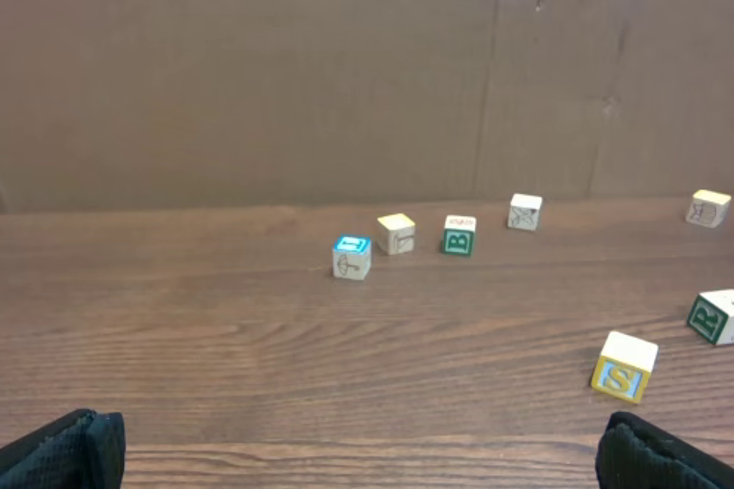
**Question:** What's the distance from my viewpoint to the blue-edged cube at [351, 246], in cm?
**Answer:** 45.3 cm

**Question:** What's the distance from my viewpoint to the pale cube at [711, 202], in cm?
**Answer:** 52.1 cm

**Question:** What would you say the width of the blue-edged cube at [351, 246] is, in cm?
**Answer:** 3.5 cm

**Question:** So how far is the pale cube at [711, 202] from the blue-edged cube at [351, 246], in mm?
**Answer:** 404 mm

